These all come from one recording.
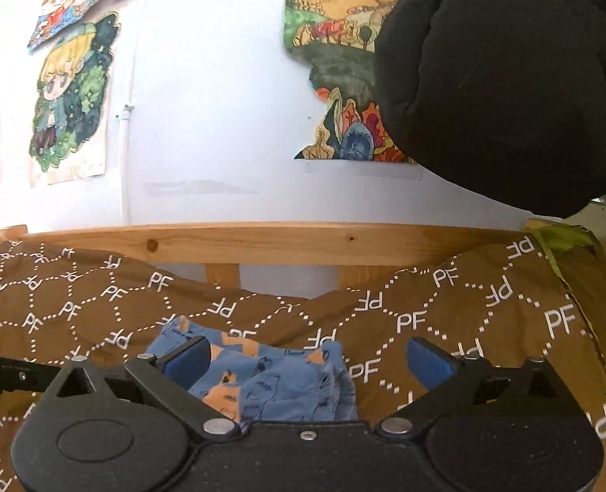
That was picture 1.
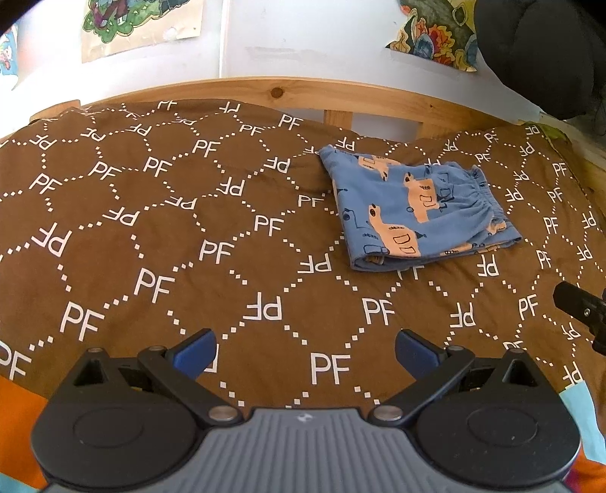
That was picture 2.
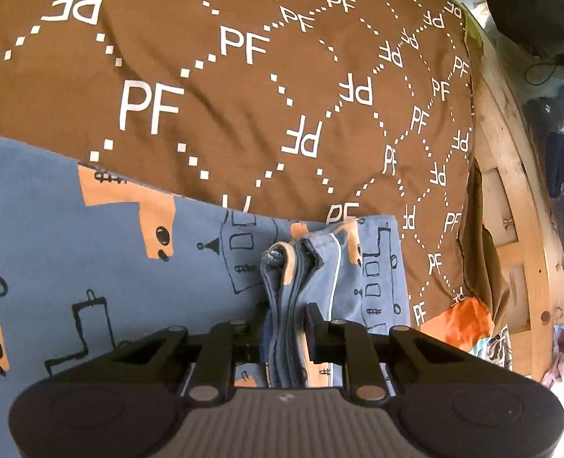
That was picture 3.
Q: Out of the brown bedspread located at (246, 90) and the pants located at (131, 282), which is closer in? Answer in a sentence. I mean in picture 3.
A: Measured from the camera, the closer of the brown bedspread located at (246, 90) and the pants located at (131, 282) is the pants.
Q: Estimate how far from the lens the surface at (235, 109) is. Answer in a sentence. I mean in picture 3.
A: In camera coordinates, the surface at (235, 109) has a depth of 0.15 m.
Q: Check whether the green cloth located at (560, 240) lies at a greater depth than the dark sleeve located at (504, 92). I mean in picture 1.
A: yes
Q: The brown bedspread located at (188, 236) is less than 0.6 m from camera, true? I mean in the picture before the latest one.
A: yes
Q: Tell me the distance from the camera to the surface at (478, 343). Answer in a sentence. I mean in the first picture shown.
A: From the lens, the surface at (478, 343) is about 0.24 m away.
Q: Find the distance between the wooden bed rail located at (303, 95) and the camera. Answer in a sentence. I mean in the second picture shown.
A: The wooden bed rail located at (303, 95) lies at roughly 0.41 m from the camera.
